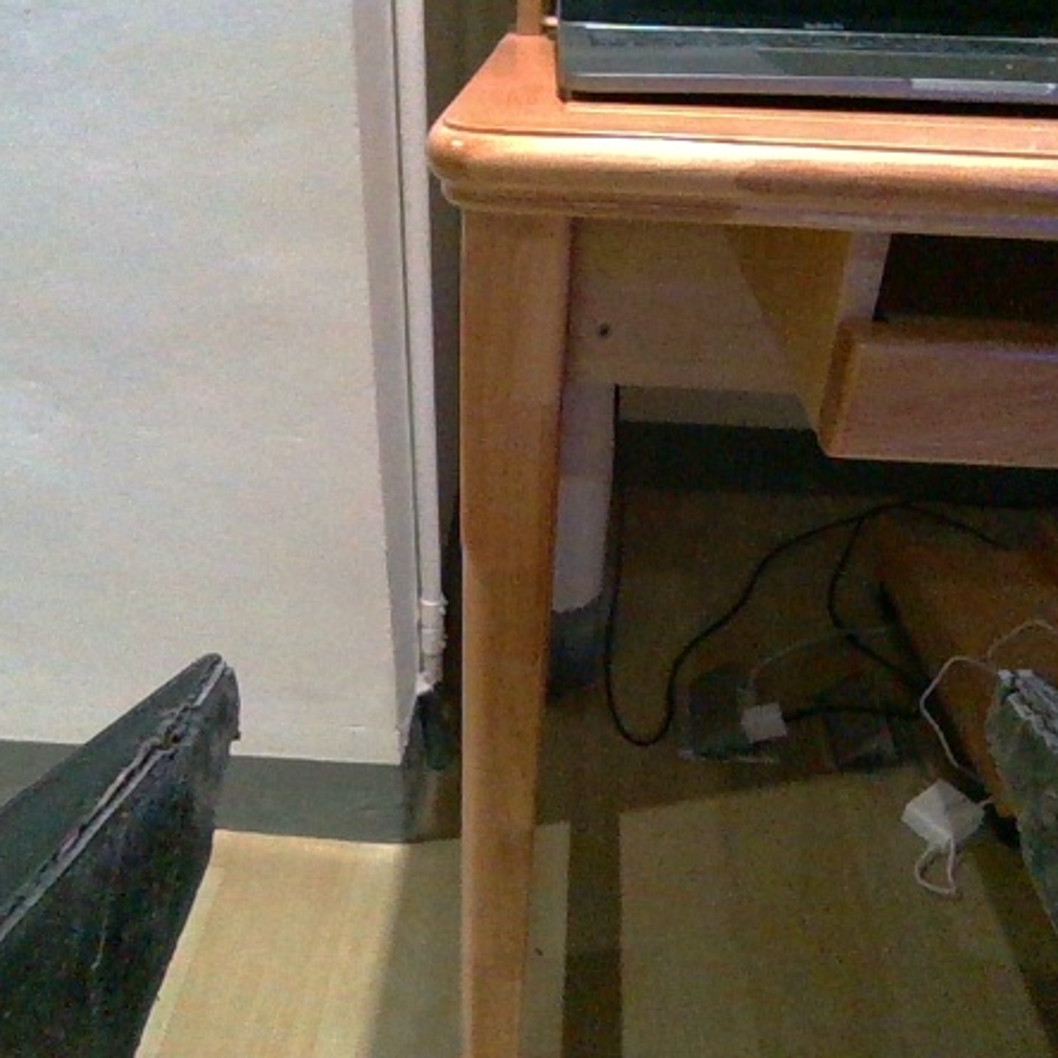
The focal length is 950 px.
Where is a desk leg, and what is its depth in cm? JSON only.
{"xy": [515, 258], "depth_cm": 33.6}
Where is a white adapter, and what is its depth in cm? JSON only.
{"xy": [944, 818], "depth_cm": 96.5}
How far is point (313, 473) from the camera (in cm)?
73.9
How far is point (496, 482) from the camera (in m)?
0.392
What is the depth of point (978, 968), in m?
0.845
